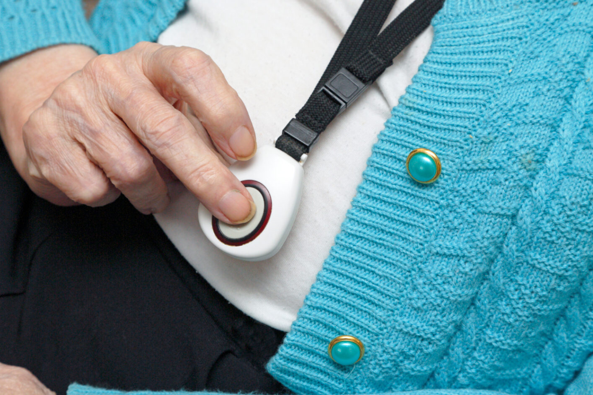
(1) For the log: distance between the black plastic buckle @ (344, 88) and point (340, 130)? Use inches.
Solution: 0.8
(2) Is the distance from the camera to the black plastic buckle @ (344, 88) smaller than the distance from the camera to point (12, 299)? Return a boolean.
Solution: True
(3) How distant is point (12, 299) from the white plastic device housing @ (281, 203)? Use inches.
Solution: 6.6
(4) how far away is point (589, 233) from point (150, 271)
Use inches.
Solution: 7.8
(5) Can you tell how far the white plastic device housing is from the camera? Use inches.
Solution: 9.8
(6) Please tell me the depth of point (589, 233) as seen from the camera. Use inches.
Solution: 9.0
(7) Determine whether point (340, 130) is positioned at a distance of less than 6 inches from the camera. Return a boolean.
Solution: False
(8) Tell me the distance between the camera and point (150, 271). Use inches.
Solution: 12.3
